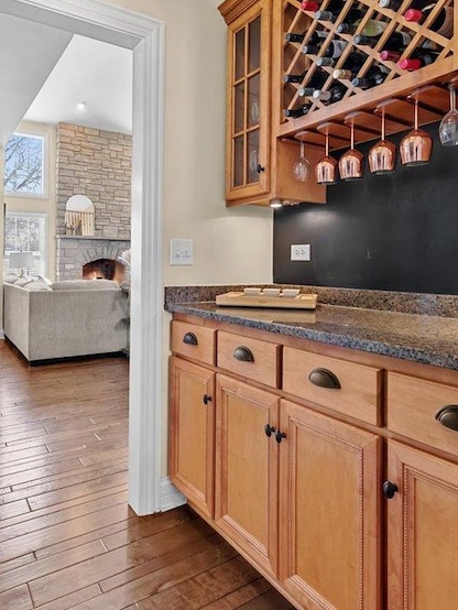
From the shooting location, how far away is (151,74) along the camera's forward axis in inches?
75.2

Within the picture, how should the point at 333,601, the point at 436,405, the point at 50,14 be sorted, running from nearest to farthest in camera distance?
the point at 436,405
the point at 333,601
the point at 50,14

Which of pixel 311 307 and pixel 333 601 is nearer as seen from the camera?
pixel 333 601

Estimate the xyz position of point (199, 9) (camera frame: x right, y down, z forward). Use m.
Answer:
(-0.14, -1.40, 2.09)

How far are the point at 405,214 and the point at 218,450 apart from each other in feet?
3.94

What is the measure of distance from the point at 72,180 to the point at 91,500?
712 cm

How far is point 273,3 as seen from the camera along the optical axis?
1.91 metres

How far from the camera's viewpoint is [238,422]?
1.56 meters

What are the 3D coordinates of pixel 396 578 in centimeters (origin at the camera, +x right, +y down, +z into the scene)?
(39, 64, 103)

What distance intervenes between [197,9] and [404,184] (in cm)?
128

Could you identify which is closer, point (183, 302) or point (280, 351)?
point (280, 351)

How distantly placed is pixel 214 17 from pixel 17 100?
12.2ft

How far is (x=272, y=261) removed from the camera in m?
2.41

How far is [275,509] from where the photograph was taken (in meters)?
1.39

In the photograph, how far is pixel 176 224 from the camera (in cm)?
202

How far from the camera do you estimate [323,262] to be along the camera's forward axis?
216cm

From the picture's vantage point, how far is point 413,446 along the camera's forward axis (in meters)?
1.01

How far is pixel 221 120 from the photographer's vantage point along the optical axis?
2.17 meters

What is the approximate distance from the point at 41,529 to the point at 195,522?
0.67 meters

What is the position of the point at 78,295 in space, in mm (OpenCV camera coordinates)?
(-1716, -105, 4839)

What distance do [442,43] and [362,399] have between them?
108cm

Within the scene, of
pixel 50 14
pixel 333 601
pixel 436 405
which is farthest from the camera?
pixel 50 14

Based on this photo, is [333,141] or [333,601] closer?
[333,601]
